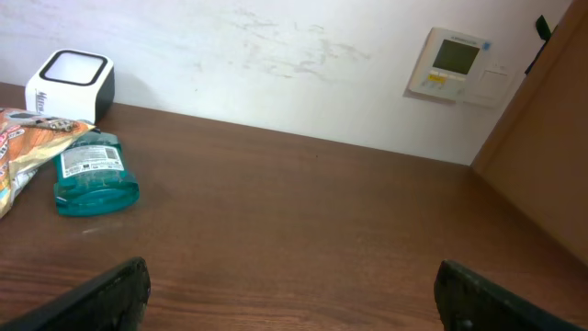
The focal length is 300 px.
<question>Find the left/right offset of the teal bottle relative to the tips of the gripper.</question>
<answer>left: 20.5 centimeters</answer>
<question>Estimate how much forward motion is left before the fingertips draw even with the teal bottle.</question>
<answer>19.9 centimeters</answer>
